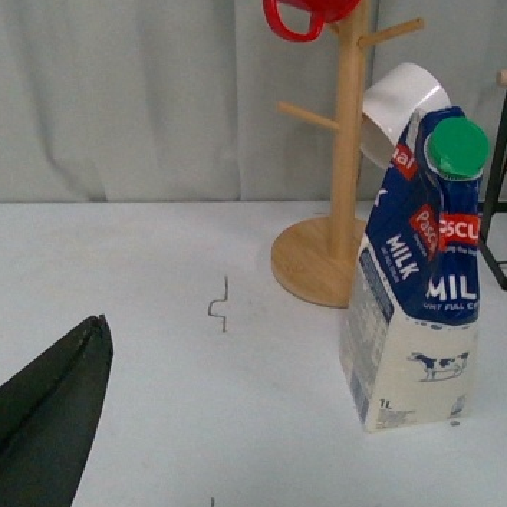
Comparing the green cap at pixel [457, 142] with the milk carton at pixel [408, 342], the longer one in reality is the milk carton.
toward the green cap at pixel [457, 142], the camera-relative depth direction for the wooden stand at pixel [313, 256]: closer
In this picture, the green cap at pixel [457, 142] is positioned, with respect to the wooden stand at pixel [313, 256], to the right.
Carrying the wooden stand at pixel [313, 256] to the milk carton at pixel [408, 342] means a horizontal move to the right in the frame.
